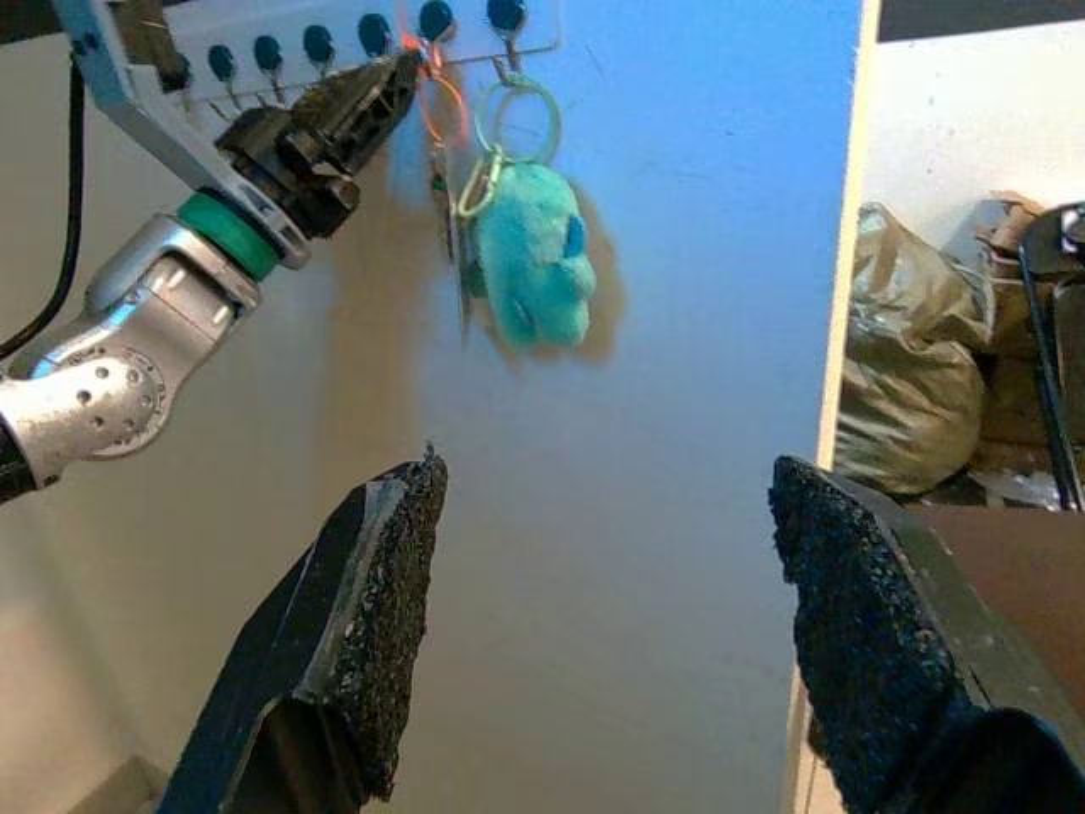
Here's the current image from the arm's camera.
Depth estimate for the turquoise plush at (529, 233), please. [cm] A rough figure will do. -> 34 cm from the camera.
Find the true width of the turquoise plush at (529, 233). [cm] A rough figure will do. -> I'd say 5 cm.
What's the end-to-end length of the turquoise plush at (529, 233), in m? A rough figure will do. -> It comes to about 0.09 m.
